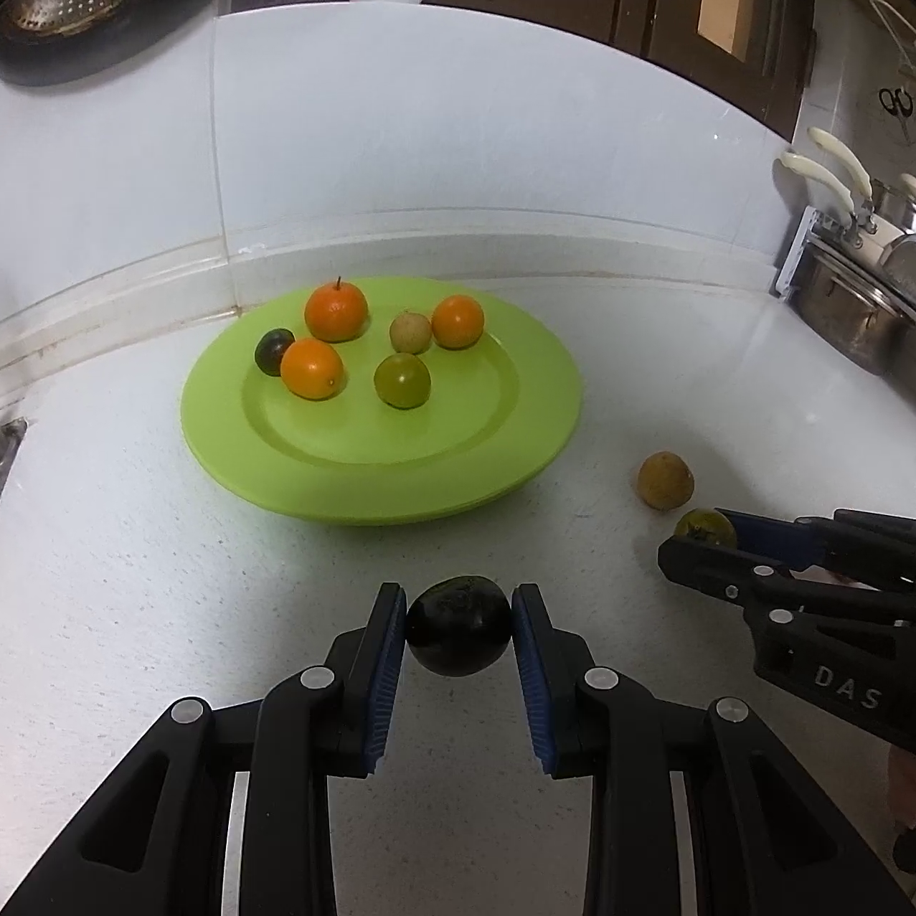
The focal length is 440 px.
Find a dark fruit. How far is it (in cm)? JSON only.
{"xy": [457, 630], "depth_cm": 10.9}
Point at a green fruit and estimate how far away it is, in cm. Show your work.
Position in the image: (401, 380)
Edges: (374, 381), (430, 381)
Size in the image = 430 - 374 = 56 px
Physical size: about 2.9 cm
Depth = focal length * physical size / size in the image = 440 * 2.9 / 56 = 22.8 cm
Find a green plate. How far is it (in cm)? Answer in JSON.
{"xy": [349, 458], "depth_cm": 19.9}
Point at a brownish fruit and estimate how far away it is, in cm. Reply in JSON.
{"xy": [664, 484], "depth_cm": 18.9}
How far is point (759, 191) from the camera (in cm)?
38.2
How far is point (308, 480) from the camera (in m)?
0.18
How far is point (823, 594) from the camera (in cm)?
9.3
